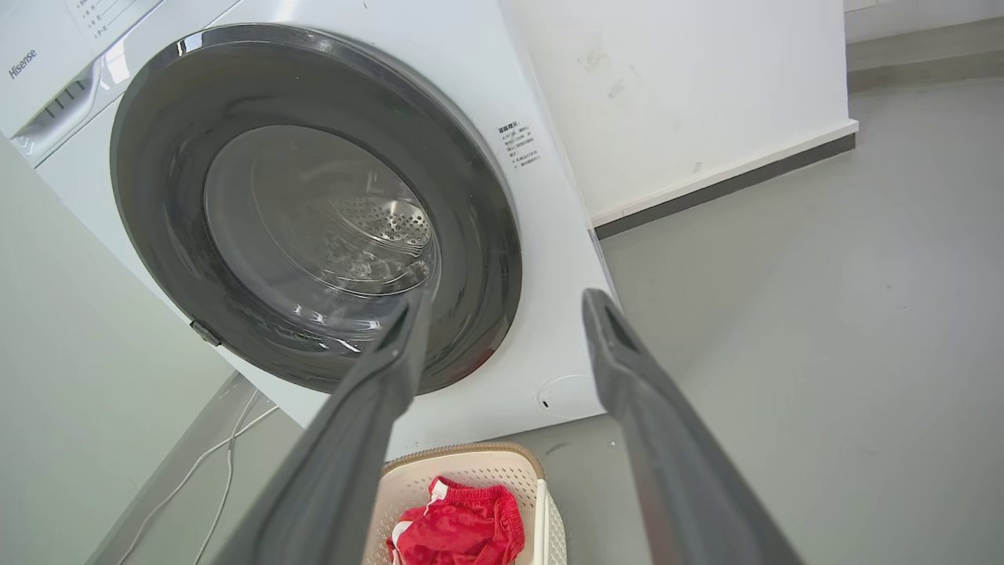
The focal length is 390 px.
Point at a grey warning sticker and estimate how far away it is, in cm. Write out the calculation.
Pixel: (518, 136)
Edges: (512, 122), (526, 165)
Size in the image = √((526 − 512)² + (165 − 122)²) = 45 px
Actual size ≈ 4.6 cm
Distance = focal length × actual size ÷ size in the image = 390 × 4.6 ÷ 45 = 39.9 cm
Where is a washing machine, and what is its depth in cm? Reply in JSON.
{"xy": [298, 150], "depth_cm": 44.9}
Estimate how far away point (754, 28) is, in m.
0.817
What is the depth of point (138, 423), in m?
1.070
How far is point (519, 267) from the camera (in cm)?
42.7
